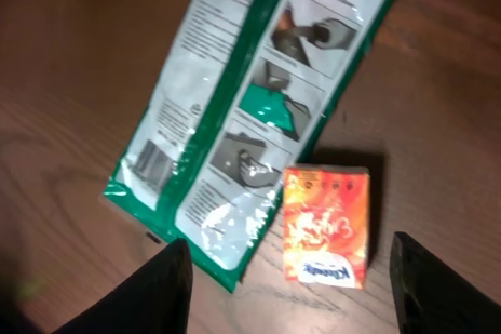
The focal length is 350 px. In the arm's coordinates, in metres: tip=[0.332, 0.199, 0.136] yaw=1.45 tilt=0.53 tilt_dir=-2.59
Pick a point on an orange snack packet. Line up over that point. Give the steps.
Orange snack packet: pixel (326, 191)
Going straight down, the gripper lands at: (354, 194)
Error right in the picture: about -0.016 m
Error up in the picture: about 0.000 m
Picture right, in the arm's axes = (cos(yaw), sin(yaw)) = (cos(1.45), sin(1.45)) = (0.121, 0.993)
Picture up, in the arm's axes = (-sin(yaw), cos(yaw)) = (-0.993, 0.121)
Move = error right * picture right + error up * picture up = -0.016 * (0.121, 0.993) + 0.000 * (-0.993, 0.121) = (-0.002, -0.016) m
Target = tip + move = (0.332, 0.199) + (-0.002, -0.016) = (0.330, 0.183) m
Distance to move = sqrt((-0.002)^2 + (-0.016)^2) = 0.016 m
Already lined up (within 0.02 m)? 0.016 < 0.02, so yes
